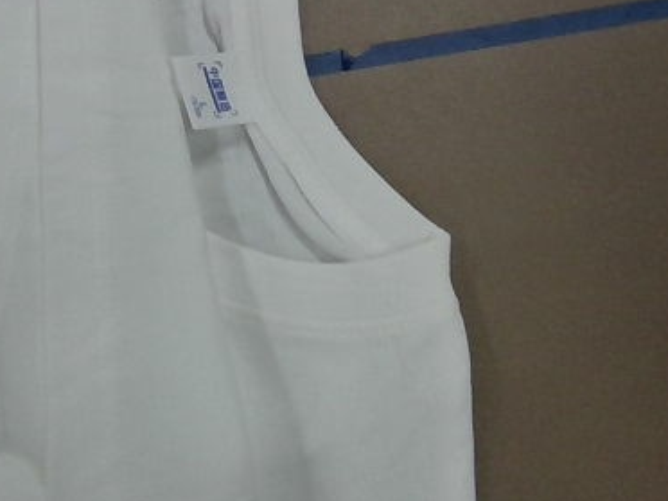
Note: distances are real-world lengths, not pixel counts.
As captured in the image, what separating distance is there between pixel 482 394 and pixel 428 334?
0.026 metres

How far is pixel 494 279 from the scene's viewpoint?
0.956 ft

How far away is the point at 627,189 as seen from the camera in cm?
30.7

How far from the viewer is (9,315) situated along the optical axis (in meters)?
0.269

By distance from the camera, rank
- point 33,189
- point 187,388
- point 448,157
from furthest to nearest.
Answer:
point 448,157 > point 33,189 > point 187,388

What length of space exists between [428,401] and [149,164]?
125 mm

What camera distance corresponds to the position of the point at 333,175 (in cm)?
29.7

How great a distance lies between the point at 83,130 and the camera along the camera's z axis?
11.61 inches

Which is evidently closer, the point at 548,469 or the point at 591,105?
the point at 548,469

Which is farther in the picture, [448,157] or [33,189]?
[448,157]

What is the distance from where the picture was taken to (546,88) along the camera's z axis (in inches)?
12.57

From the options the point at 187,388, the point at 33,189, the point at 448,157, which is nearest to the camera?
the point at 187,388

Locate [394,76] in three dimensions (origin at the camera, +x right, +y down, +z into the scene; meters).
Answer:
(0.023, -0.067, 0.317)

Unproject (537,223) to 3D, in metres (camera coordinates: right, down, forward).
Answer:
(0.072, -0.010, 0.300)

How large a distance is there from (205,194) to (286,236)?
1.26 inches

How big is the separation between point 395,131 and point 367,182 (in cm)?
2.5

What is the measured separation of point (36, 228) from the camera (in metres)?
0.280

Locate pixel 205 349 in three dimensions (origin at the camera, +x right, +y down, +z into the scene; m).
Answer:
(-0.041, 0.031, 0.268)

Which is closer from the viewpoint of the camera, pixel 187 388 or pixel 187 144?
pixel 187 388

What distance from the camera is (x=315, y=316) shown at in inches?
10.85

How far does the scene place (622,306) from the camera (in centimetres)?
29.1

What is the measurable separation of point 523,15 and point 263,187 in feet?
0.427

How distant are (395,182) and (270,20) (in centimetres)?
8.2
